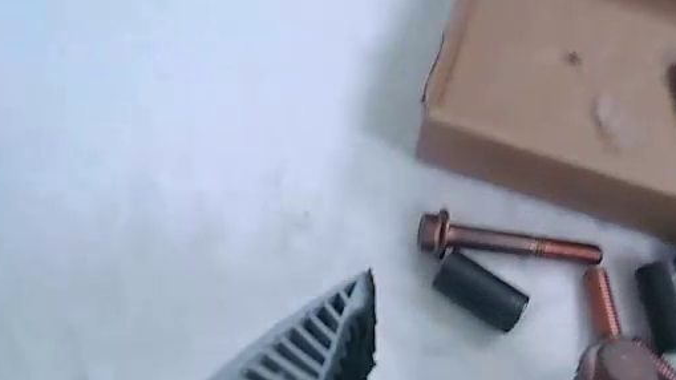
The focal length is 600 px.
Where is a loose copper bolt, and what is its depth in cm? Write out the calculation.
Pixel: (507, 241)
Opposite edges: (418, 230), (593, 243)
Apparent size = sqrt((593 - 418)**2 + (243 - 230)**2) = 175 px
Actual size ~ 7.4 cm
Depth = focal length * actual size / apparent size = 600 * 7.4 / 175 = 25.4 cm
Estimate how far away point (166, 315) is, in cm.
22.1
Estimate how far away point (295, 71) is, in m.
0.284
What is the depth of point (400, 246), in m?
0.245
